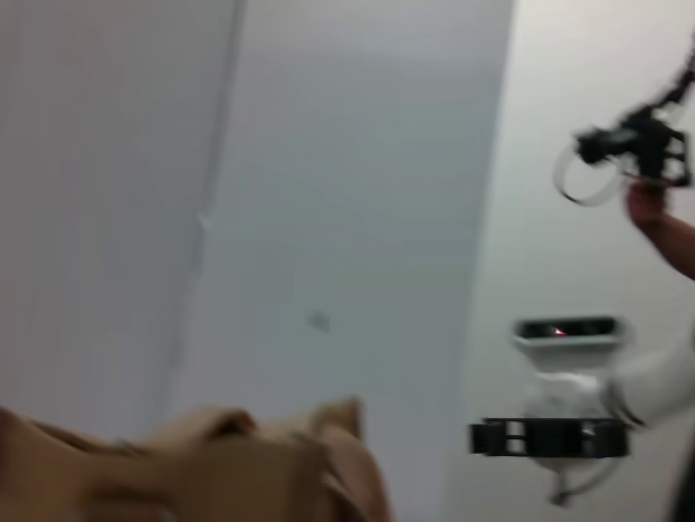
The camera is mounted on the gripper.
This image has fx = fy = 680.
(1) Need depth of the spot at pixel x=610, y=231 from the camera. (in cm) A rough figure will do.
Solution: 155 cm or so.
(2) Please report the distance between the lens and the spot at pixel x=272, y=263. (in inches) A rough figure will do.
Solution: 37 in from the camera.
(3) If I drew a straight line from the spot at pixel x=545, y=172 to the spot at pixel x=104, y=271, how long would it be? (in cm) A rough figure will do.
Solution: My estimate is 110 cm.
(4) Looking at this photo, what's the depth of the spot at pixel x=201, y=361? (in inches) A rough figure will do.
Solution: 37 in or so.
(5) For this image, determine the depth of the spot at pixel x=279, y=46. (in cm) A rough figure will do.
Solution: The camera is 97 cm from the spot at pixel x=279, y=46.
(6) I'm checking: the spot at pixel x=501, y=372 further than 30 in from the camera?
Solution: Yep.
